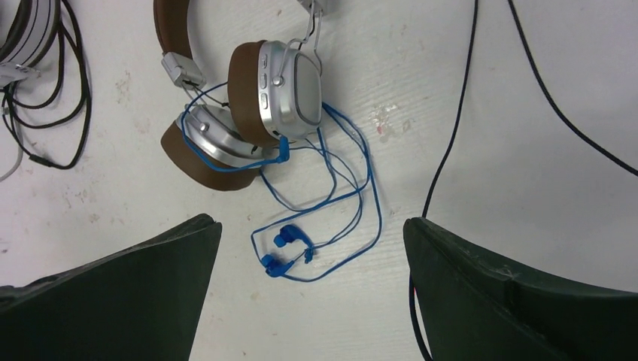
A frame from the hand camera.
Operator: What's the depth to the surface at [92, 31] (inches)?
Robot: 14.2 in
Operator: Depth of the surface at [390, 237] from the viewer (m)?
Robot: 0.264 m
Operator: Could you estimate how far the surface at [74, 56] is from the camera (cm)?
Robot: 37.9 cm
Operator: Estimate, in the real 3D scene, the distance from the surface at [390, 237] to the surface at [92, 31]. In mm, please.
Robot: 390 mm
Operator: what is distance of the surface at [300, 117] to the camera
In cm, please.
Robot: 22.1 cm
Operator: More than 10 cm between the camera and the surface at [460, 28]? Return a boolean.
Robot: True
